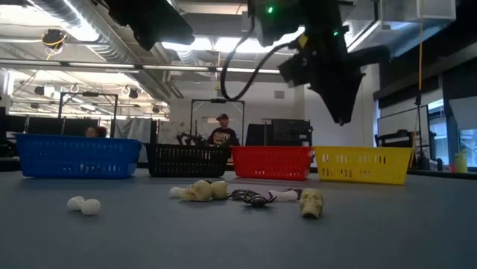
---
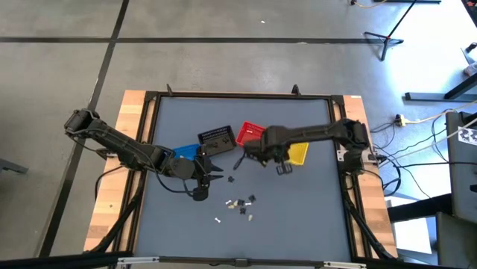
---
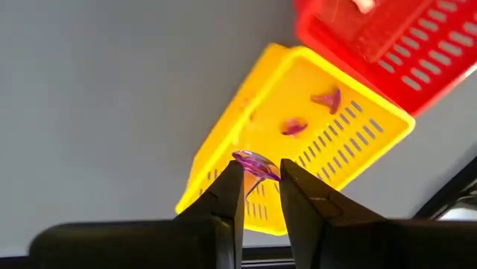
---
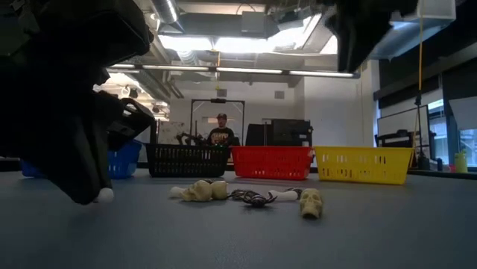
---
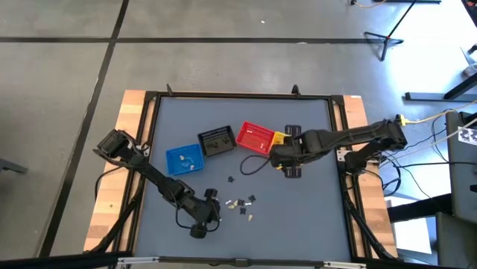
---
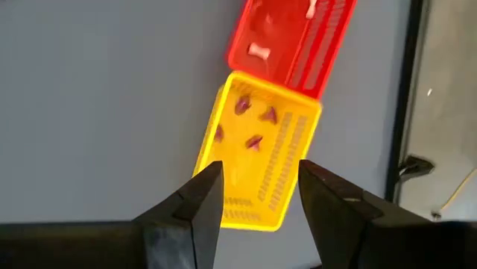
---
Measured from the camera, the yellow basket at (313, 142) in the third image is 0.230 m away.
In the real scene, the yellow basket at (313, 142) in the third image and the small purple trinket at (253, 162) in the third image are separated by 0.138 m, point to point.
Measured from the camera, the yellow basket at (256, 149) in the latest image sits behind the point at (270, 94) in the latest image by 0.049 m.
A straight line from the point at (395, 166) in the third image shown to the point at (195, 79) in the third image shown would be 0.257 m long.
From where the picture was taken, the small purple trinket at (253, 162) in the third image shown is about 0.107 m away.
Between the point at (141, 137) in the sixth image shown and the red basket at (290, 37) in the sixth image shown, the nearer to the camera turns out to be the point at (141, 137) in the sixth image shown.
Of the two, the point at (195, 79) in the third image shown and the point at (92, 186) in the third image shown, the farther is the point at (92, 186) in the third image shown.
